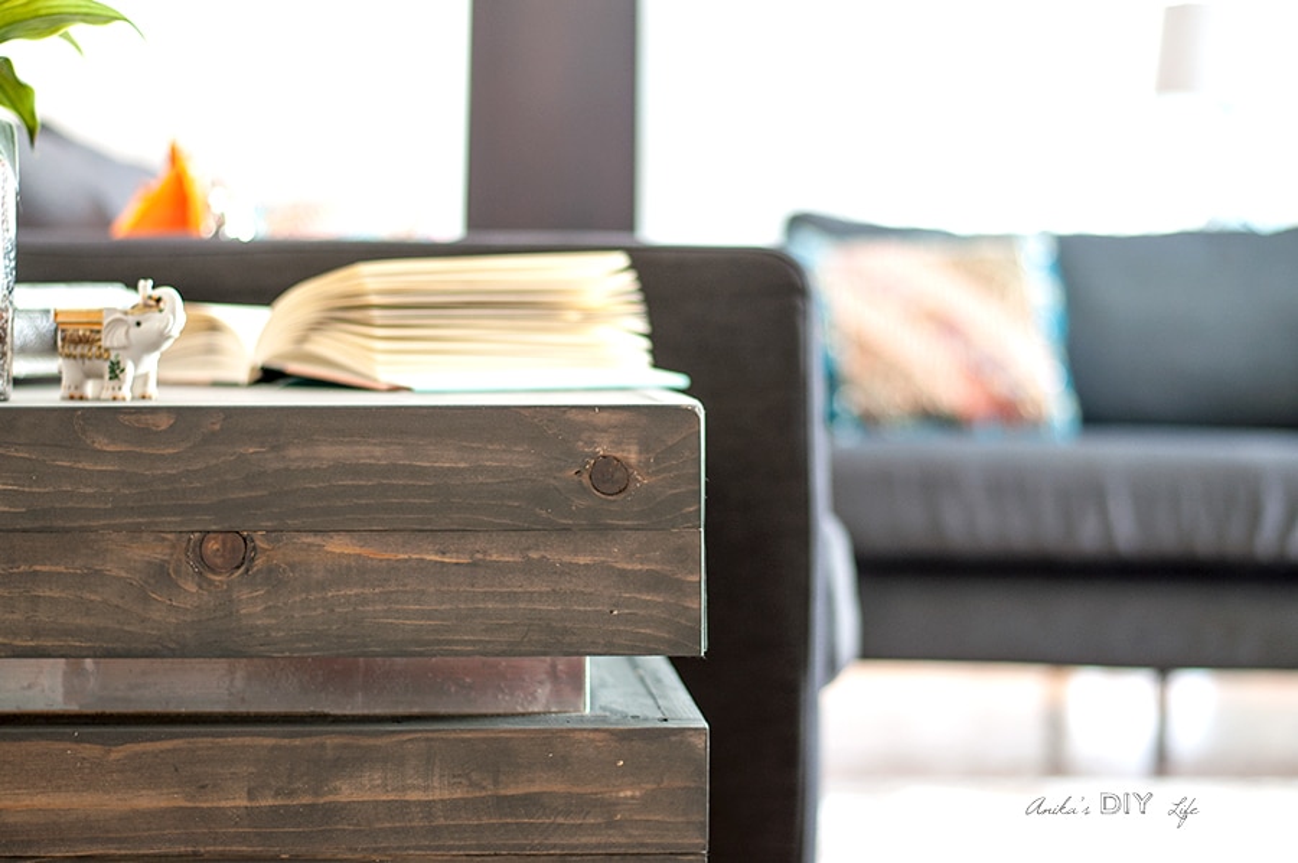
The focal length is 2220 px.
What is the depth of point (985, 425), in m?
3.259
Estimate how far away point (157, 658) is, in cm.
138.2
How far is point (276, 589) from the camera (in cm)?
135.7
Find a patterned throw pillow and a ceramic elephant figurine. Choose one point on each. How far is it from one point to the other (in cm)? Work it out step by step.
Patterned throw pillow: pixel (941, 331), depth ≈ 328.6 cm
Ceramic elephant figurine: pixel (117, 345), depth ≈ 141.0 cm
Difference across the image ≈ 77.7 cm
Depth difference = 328.6 - 141.0 = 187.6 cm
Total distance = √(difference across the image² + depth difference²) = √(77.7² + 187.6²) = 203.1 cm
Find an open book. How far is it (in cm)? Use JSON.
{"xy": [436, 329], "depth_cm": 147.8}
